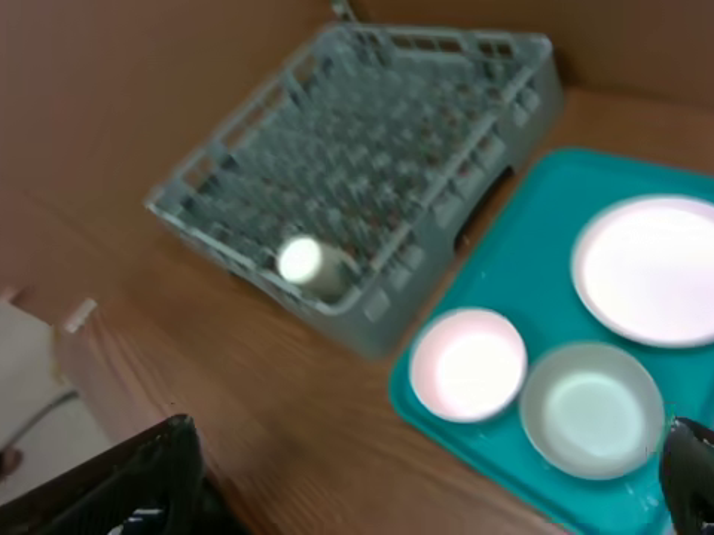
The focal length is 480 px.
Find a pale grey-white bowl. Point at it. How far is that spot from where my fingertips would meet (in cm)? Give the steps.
Where the fingertips would meet: pixel (427, 442), depth ≈ 9.5 cm
Pale grey-white bowl: pixel (589, 401), depth ≈ 46.4 cm
Forward = object depth - fingertip depth = 46.4 - 9.5 = 36.9 cm
Right of the fingertips ≈ 15.6 cm
Down from the fingertips ≈ 9.7 cm
Total distance = √(forward² + right² + down²) = √(36.9² + 15.6² + 9.7²) = 41.2 cm
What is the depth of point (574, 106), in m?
0.724
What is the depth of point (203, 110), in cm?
88.2
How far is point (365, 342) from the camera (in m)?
0.558
